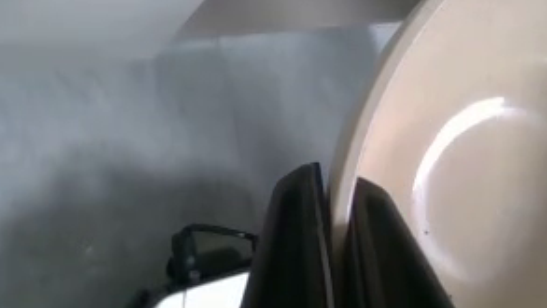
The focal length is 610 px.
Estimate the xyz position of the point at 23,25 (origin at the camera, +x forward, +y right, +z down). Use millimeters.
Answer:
(457, -182, -93)

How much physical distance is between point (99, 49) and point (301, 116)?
0.33 metres

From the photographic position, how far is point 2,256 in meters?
0.70

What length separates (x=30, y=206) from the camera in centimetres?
71.6

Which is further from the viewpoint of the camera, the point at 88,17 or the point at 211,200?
the point at 211,200

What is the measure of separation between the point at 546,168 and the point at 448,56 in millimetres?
49

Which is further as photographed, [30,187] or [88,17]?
[30,187]

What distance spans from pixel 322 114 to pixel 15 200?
16.14 inches

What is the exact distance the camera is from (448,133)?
0.517 feet

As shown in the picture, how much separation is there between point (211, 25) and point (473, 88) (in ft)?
1.85

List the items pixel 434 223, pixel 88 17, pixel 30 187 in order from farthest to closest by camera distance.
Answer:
pixel 30 187 > pixel 88 17 > pixel 434 223

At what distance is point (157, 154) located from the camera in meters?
0.78

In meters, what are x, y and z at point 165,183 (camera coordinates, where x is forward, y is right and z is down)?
(0.779, -0.138, 0.039)

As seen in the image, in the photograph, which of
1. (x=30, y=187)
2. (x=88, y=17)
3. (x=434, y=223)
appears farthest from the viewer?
(x=30, y=187)

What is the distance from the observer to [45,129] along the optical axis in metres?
0.72

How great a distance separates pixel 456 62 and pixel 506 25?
14mm

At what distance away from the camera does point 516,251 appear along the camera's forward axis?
0.541 feet

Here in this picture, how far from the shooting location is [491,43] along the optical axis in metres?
0.15

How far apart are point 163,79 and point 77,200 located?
0.18 metres

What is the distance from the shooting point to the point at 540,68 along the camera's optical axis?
156mm

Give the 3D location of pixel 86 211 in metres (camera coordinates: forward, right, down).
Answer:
(0.741, -0.227, 0.071)

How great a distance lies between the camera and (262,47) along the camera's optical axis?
0.83 m
